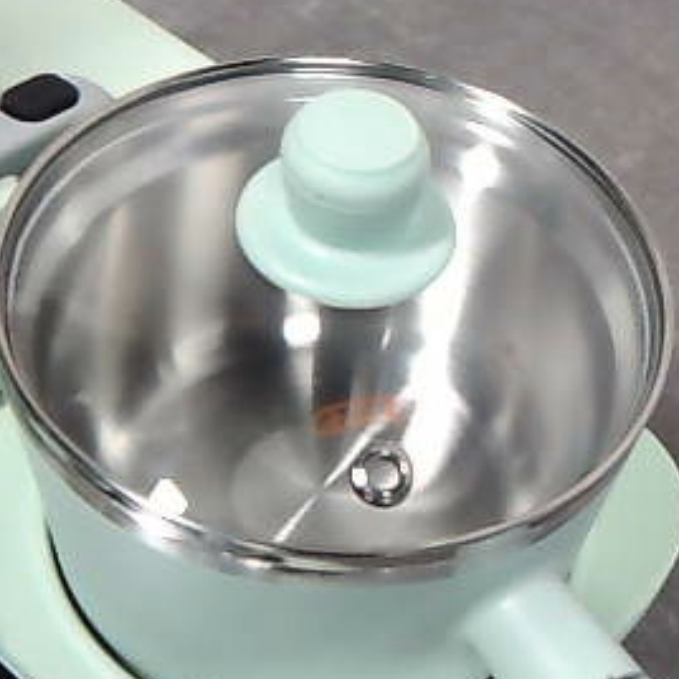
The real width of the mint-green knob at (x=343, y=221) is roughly 4.2 centimetres.
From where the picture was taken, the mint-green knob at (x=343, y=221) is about 24.0 centimetres away.
